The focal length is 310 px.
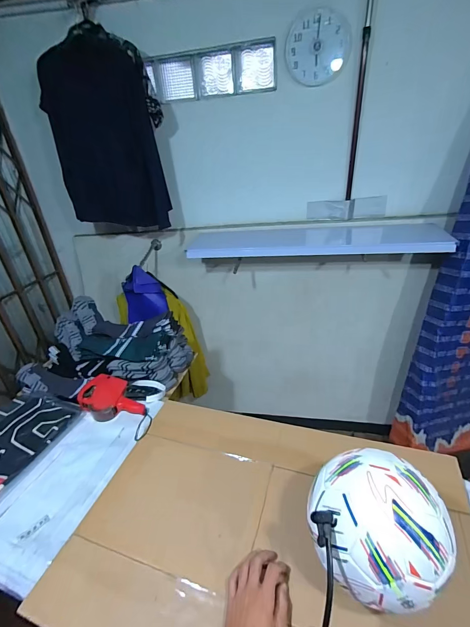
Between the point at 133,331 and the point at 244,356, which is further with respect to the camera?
the point at 244,356

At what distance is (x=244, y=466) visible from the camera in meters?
0.712

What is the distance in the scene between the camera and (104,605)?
20.43 inches

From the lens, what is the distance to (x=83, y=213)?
4.749ft

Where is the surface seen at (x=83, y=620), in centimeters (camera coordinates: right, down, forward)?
(-24.8, 50.3, 50.3)

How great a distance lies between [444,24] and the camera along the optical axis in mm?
1176

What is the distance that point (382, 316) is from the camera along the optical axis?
5.463 ft

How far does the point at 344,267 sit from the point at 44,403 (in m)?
1.466

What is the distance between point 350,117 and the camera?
53.55 inches

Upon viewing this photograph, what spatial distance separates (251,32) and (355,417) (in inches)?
78.09

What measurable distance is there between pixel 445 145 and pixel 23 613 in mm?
1980

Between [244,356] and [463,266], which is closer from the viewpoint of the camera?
[463,266]

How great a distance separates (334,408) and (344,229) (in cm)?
103.9

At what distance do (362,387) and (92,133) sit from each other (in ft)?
6.033

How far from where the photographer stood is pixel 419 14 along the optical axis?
116.5cm

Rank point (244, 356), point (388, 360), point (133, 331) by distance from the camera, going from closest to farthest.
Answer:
point (133, 331) → point (388, 360) → point (244, 356)

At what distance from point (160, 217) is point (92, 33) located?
2.374 ft

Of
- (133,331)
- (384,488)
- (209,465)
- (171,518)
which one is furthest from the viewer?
(133,331)

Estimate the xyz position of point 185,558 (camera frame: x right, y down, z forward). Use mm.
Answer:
(-93, 458, 575)

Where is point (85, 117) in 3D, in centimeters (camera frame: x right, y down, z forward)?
(-60.7, -79.5, 124.7)

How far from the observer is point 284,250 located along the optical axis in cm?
174.0

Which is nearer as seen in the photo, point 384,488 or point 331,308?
point 384,488

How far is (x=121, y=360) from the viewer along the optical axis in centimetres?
113.9
